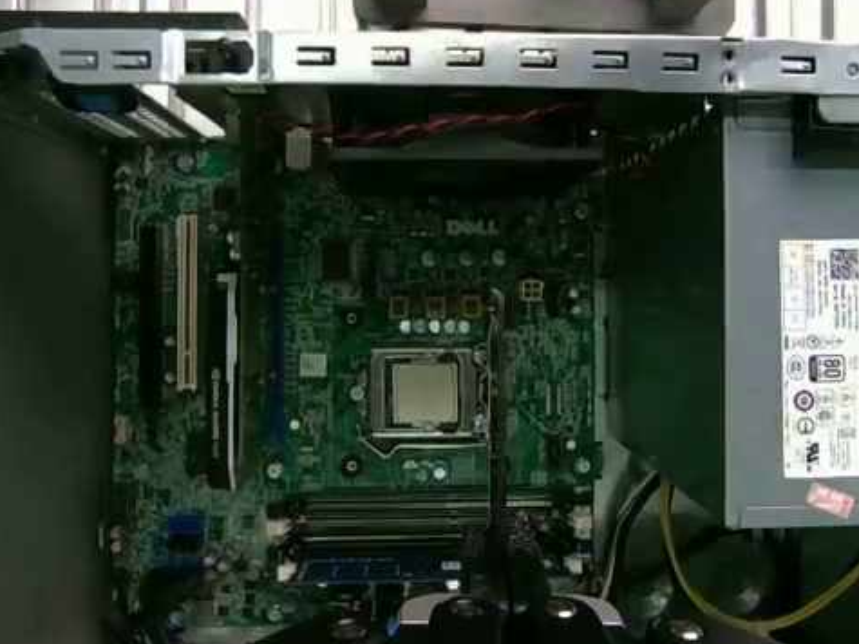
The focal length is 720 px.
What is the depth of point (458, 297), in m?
0.369
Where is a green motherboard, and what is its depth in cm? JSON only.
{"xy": [310, 377], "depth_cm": 36.5}
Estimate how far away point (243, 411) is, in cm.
29.2
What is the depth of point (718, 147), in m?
0.236
